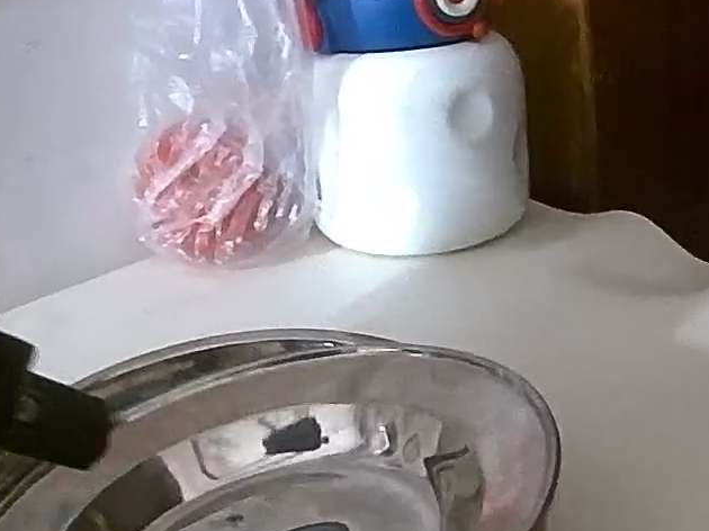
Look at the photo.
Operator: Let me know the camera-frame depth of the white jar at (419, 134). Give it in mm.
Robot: 374 mm
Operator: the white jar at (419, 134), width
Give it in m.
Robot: 0.104 m
